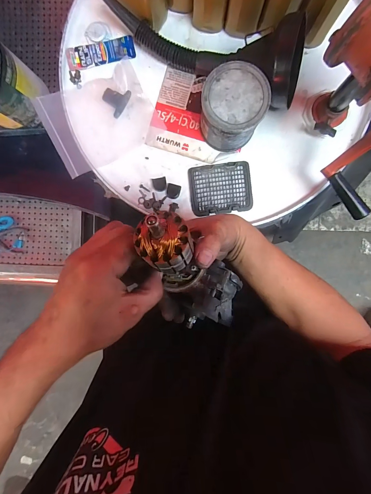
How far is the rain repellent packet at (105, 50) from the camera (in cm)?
48.1
